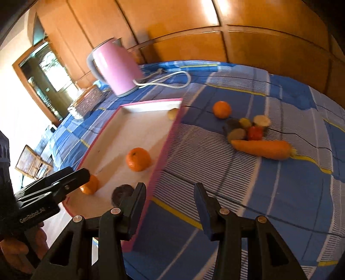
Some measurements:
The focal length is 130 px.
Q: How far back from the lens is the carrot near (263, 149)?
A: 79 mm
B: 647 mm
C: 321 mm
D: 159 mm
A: D
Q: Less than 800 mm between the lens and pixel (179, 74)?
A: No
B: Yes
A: B
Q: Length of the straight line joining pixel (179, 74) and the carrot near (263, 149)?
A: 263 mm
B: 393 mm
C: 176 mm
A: B
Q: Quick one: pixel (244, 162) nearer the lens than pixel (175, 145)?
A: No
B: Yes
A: B
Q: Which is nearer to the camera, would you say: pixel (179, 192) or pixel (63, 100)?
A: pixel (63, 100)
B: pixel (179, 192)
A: B
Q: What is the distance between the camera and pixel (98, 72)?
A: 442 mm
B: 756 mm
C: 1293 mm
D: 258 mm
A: A
